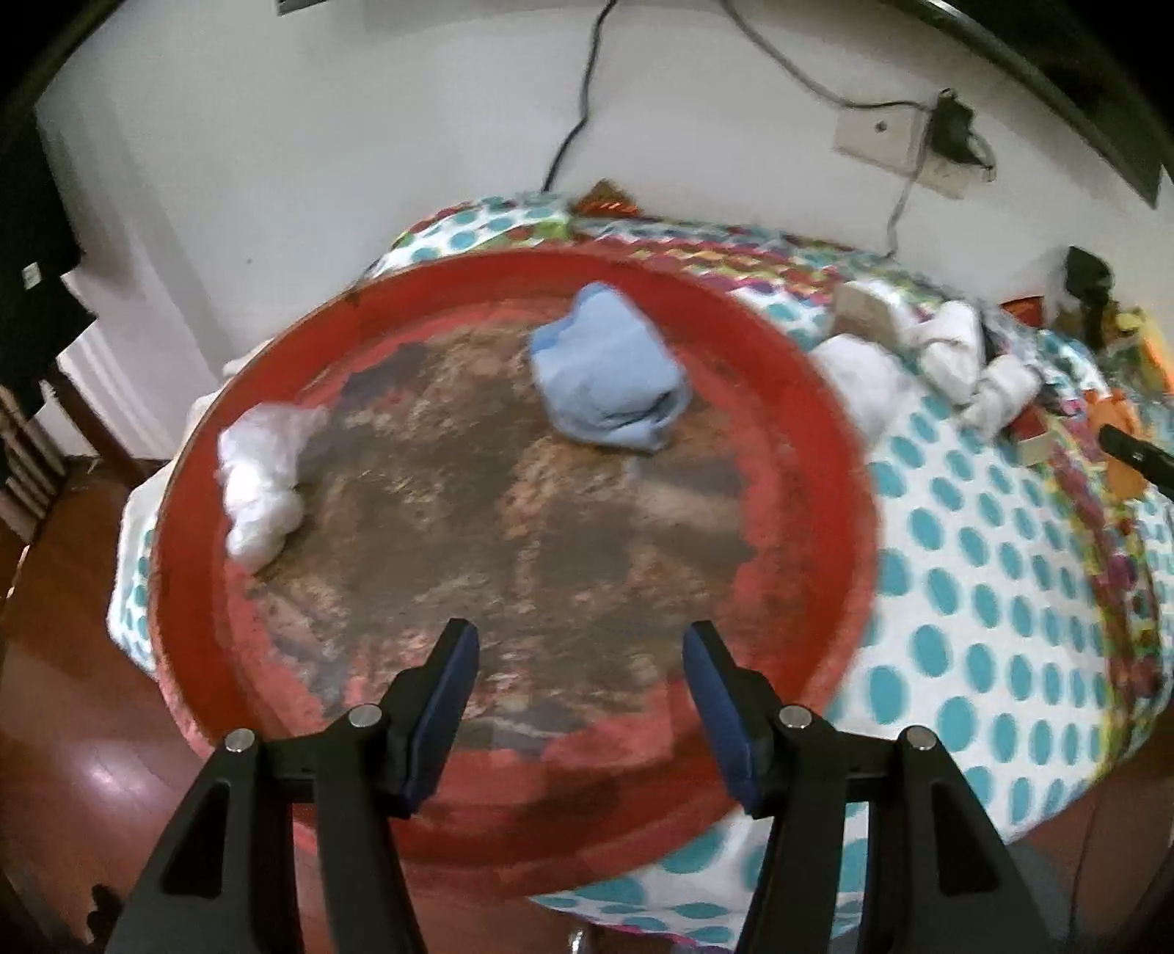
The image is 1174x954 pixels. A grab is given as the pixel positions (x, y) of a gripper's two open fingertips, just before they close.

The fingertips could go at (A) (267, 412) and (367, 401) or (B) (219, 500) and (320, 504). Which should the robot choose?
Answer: B

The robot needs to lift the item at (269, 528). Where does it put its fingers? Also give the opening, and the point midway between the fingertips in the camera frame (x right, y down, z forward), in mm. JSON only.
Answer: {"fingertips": [[216, 510], [349, 454]], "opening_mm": 80, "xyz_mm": [-140, -11, 175]}

